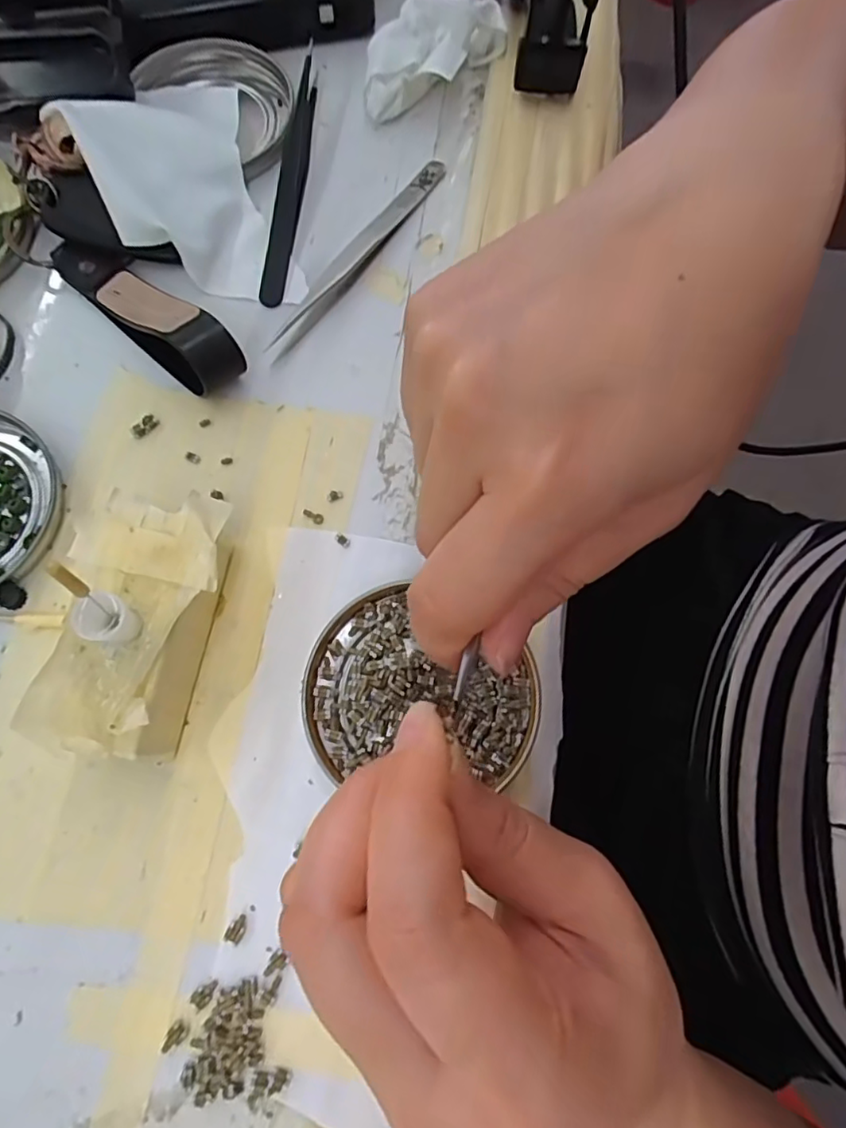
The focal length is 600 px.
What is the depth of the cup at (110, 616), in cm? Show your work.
Edges: (69, 619), (141, 619)
True size parallel to the image plane ≈ 2.1 cm
Size in pixels = 141 - 69 = 72 px
Distance = focal length × true size / size in pixels = 600 × 2.1 / 72 = 17.5 cm
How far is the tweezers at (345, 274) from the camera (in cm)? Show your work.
Edges: (442, 162), (266, 357)
True size parallel to the image plane ≈ 11.5 cm
Size in pixels = √((442 - 266)² + (357 - 162)²) = 263 px
Distance = focal length × true size / size in pixels = 600 × 11.5 / 263 = 26.2 cm
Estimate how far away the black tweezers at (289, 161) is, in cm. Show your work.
Edges: (311, 48), (268, 309)
True size parallel to the image plane ≈ 11.9 cm
Size in pixels = √((311 - 268)² + (309 - 48)²) = 265 px
Distance = focal length × true size / size in pixels = 600 × 11.9 / 265 = 26.9 cm
